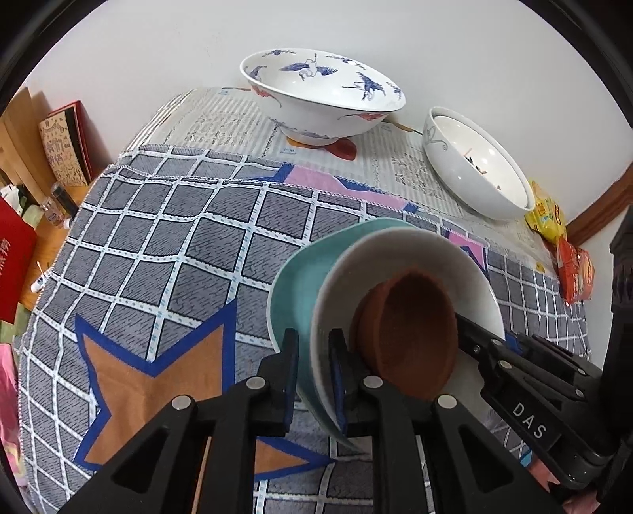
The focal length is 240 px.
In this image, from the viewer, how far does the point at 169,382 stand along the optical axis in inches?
4.85

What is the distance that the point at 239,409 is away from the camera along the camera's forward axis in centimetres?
6.3

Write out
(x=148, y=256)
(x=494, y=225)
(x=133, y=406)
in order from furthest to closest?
(x=494, y=225)
(x=148, y=256)
(x=133, y=406)

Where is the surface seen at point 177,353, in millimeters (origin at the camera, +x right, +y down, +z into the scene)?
(-85, 49, 132)

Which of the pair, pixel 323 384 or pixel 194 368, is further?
pixel 194 368

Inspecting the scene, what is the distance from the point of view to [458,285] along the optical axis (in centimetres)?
13.2

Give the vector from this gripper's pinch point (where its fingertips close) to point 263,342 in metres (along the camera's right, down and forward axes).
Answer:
(-0.033, 0.010, 0.026)

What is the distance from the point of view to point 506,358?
88 mm

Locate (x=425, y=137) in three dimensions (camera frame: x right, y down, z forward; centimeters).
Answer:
(14.4, -17.7, 25.1)

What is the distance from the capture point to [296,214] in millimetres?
189

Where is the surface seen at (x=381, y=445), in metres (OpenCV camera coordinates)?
(0.018, 0.045, 0.051)

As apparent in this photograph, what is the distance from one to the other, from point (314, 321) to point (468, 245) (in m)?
0.227

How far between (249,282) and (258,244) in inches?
1.15

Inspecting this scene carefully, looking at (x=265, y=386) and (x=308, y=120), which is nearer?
(x=265, y=386)

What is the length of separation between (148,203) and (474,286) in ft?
0.846

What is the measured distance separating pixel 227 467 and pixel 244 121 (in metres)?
0.318

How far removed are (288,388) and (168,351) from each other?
9.8 cm

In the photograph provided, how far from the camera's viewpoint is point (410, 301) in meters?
0.124

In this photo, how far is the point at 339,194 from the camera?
0.676ft

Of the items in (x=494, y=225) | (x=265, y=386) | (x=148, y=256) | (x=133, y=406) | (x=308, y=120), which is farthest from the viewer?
(x=494, y=225)

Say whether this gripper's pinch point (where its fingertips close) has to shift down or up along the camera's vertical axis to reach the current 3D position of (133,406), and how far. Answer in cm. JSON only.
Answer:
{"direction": "down", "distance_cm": 5.0}

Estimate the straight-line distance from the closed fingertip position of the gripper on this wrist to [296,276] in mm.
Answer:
42

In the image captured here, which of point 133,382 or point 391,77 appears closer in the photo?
point 133,382

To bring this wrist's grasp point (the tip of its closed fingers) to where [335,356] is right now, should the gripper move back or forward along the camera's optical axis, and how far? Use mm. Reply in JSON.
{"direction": "back", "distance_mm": 38}

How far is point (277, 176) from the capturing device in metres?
0.206

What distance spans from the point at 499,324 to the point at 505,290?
0.166 meters

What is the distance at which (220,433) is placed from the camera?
0.053 m
